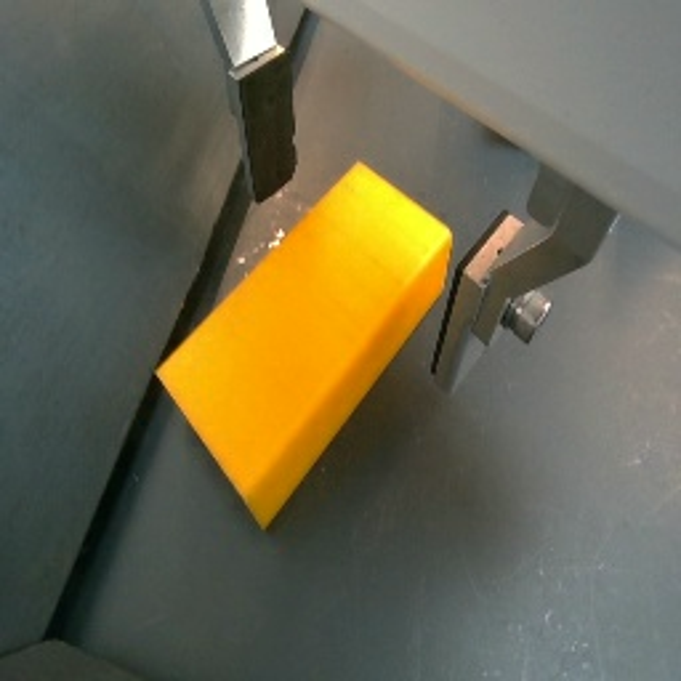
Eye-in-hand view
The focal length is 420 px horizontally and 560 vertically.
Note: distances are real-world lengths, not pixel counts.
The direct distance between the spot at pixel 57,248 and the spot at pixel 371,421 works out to 11.9 centimeters.
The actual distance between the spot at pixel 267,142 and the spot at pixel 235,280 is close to 5.4 centimeters.
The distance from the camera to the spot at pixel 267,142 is 14.7 centimeters.
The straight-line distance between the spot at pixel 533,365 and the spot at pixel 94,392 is 15.9 centimeters.
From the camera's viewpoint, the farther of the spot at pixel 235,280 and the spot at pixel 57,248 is the spot at pixel 235,280.
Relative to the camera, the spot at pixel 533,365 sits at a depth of 15.8 centimeters.
